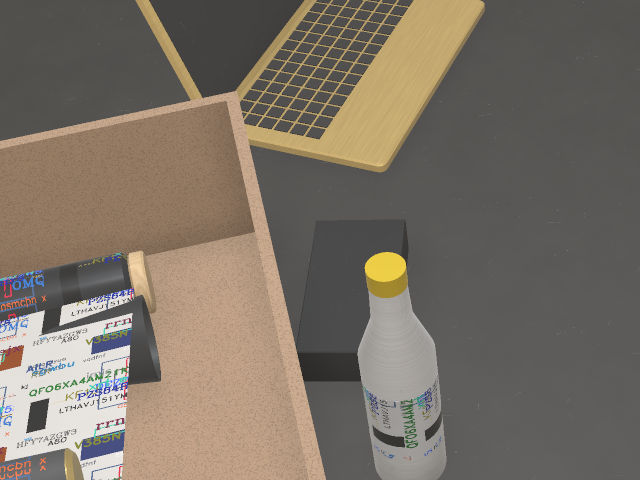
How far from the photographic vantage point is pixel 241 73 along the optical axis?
4.999ft

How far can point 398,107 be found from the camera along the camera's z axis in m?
1.472

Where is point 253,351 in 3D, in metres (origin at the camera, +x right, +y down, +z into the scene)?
(-0.061, 0.102, 1.260)

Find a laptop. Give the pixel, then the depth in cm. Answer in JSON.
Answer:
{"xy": [317, 67], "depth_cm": 154.1}

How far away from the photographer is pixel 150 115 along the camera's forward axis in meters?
1.257

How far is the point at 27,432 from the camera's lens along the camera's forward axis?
1.105 m

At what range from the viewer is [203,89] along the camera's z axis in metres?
1.470

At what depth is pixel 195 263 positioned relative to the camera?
1.352m

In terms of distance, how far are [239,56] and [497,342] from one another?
0.479 metres

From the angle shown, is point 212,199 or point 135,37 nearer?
point 212,199

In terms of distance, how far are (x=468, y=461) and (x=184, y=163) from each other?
1.278ft

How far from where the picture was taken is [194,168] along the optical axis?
130.5 cm

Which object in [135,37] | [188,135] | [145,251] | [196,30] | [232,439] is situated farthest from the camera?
[135,37]

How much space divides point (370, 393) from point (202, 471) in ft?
0.626

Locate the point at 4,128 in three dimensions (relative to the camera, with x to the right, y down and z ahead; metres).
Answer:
(-0.355, -0.125, 1.552)

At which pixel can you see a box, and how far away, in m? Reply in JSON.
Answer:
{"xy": [341, 294], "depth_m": 1.246}

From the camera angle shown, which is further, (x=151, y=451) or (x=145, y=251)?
(x=145, y=251)

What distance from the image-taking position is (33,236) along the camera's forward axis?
4.351 feet

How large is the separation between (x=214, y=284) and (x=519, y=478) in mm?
365
